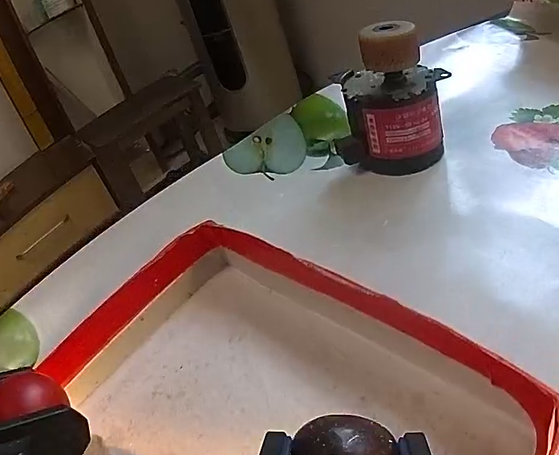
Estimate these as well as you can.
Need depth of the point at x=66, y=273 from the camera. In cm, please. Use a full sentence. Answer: From the viewpoint of this photo, the point at x=66, y=273 is 29.6 centimeters away.
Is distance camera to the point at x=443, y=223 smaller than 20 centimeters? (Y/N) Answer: N.
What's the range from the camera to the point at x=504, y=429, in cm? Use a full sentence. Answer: The camera is separated from the point at x=504, y=429 by 15.8 centimeters.
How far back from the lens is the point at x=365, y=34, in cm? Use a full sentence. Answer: Looking through the camera, the point at x=365, y=34 is about 26.4 centimeters away.
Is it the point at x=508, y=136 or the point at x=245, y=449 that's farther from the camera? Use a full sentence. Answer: Between the point at x=508, y=136 and the point at x=245, y=449, the greater distance from the camera belongs to the point at x=508, y=136.
